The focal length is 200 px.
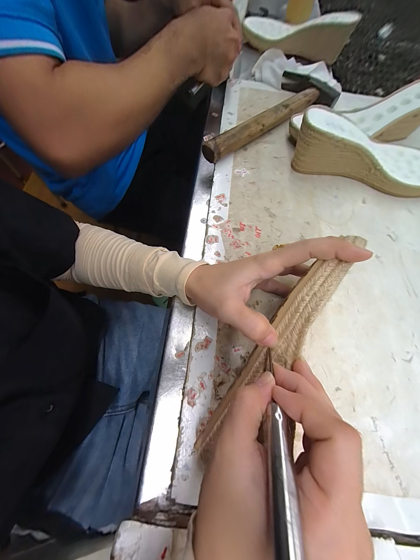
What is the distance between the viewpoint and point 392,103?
0.319 metres

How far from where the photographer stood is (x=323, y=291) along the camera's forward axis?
0.153 m

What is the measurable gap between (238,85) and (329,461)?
0.561 m

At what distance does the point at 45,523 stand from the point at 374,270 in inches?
21.64

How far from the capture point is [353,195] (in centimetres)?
30.6

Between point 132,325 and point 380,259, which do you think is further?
point 132,325

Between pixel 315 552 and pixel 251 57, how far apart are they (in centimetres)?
71.5

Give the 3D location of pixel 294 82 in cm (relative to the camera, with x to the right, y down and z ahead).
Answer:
(16.4, -38.5, 39.5)

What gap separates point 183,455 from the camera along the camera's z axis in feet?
0.623

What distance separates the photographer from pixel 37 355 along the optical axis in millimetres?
187

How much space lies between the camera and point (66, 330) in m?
0.220

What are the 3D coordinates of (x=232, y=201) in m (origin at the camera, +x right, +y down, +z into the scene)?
(0.033, -0.113, 0.293)

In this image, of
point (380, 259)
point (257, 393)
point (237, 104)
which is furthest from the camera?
point (237, 104)

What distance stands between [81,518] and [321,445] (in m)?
0.404

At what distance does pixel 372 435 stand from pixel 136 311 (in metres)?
0.385

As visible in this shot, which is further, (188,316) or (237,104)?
(237,104)

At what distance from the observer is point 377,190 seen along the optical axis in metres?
0.315

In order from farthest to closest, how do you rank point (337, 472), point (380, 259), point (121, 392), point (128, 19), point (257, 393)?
point (128, 19) → point (121, 392) → point (380, 259) → point (257, 393) → point (337, 472)

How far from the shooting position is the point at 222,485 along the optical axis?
0.109 metres

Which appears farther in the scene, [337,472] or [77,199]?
[77,199]

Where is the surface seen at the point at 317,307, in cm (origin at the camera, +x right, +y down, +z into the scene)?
(8.1, 2.1, 15.2)

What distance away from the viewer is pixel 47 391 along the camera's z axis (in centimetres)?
20.4
